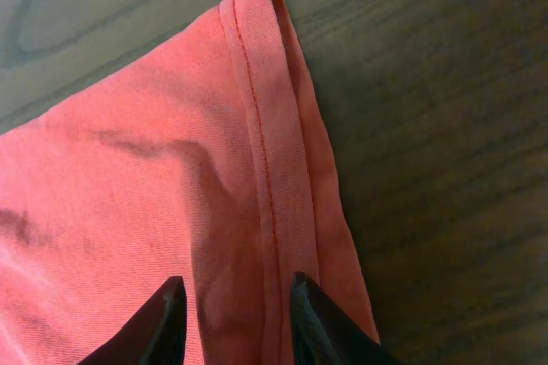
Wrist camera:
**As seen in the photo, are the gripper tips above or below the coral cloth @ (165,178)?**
below

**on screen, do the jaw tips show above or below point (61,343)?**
above

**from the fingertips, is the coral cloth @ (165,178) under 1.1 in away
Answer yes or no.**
no

